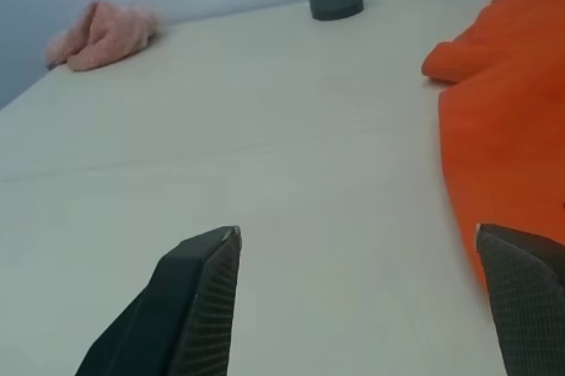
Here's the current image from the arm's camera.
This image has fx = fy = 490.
How far is the fabric near (111, 32) from where the picture was taken?
(A) 0.584 m (B) 1.153 m (C) 2.275 m

(A) 0.584 m

How long is the fabric near (111, 32) in reality?
(A) 0.289 m (B) 1.139 m (C) 0.145 m (D) 0.574 m

(C) 0.145 m

